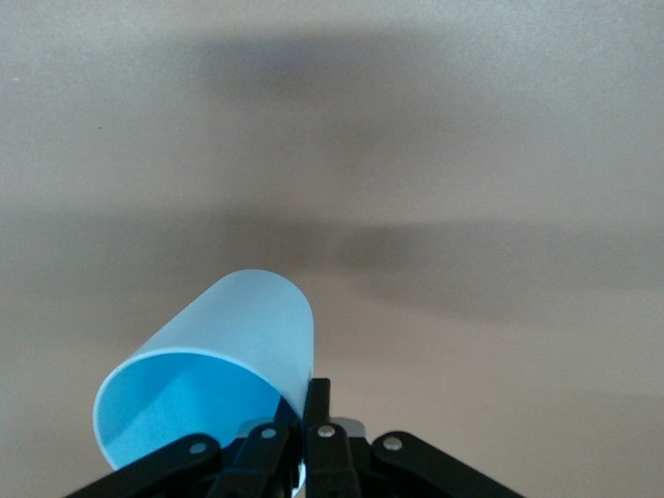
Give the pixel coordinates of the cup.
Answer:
[223,358]

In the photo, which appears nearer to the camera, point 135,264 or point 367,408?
point 135,264

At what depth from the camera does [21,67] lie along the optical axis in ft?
0.82

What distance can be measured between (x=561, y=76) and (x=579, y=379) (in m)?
0.21

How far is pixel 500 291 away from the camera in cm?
26.6

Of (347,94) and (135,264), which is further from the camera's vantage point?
(135,264)

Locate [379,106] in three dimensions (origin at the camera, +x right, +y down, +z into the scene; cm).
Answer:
(2.5, -8.1, 22.6)

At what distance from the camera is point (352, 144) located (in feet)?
0.78

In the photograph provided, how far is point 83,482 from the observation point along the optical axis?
1.558ft

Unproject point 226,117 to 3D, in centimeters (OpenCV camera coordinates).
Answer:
(-6.6, -8.1, 24.3)

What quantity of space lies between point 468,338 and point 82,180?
296mm

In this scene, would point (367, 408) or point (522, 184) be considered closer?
point (522, 184)

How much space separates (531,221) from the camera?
0.792ft

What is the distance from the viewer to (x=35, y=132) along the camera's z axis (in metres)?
0.27

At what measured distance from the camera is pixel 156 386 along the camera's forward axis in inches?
6.89

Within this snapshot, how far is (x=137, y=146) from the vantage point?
26.2cm

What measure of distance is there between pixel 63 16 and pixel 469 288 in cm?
29.8

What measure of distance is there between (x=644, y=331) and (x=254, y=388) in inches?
9.95
